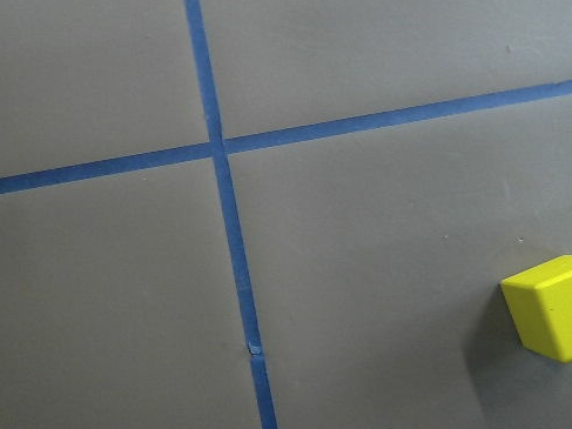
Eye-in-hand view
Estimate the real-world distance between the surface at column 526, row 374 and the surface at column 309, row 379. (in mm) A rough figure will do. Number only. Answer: 149
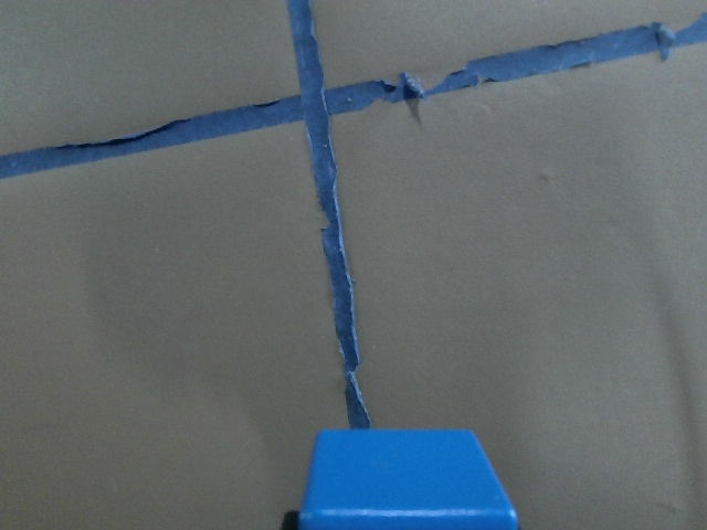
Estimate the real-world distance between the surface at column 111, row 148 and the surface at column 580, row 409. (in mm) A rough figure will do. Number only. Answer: 211
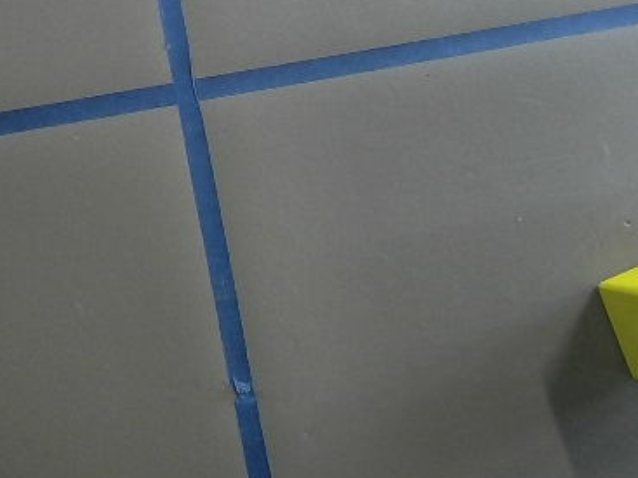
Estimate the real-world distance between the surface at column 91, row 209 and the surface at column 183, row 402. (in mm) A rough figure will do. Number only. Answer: 93
